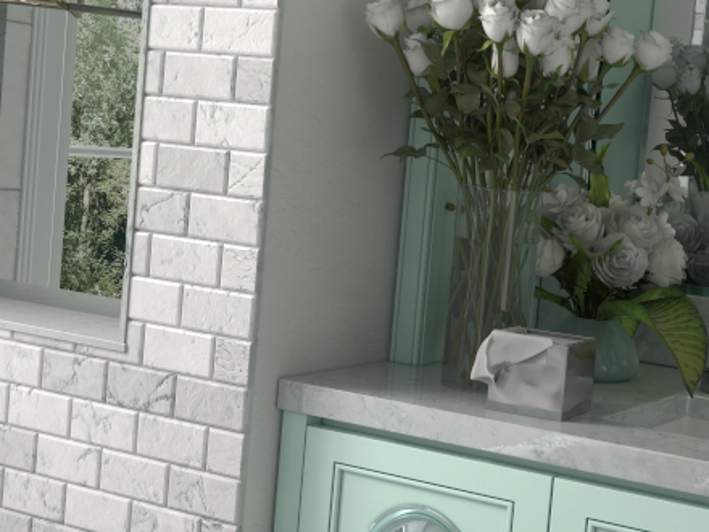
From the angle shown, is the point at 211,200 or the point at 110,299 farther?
the point at 110,299

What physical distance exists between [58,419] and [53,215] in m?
0.41

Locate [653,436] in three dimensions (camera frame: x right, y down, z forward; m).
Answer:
(0.40, 0.23, 1.89)

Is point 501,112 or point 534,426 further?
point 501,112

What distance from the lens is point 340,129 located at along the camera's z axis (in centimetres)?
218

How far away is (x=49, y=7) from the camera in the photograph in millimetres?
2477

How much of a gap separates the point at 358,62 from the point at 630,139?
0.63 meters

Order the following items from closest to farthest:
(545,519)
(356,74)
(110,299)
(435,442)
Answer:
(545,519) → (435,442) → (356,74) → (110,299)

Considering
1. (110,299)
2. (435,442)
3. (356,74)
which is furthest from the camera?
(110,299)

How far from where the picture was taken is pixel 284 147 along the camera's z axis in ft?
6.79

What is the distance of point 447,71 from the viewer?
2.06 meters

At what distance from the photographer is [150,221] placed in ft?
7.08

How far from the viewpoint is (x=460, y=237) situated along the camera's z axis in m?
2.13

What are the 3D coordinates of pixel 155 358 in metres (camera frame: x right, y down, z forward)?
(-0.29, 0.14, 2.16)

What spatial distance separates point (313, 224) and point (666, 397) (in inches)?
24.2

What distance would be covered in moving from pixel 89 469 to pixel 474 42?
2.86 ft

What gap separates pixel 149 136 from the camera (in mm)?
2155

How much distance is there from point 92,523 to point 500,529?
0.67 metres

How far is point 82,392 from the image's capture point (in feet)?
7.36

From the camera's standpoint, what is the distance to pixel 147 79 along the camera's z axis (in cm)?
215

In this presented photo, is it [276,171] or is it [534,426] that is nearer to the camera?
[534,426]

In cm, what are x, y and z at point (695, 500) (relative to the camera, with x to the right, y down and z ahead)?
(44, 30, 181)

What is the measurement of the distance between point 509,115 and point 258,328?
471mm
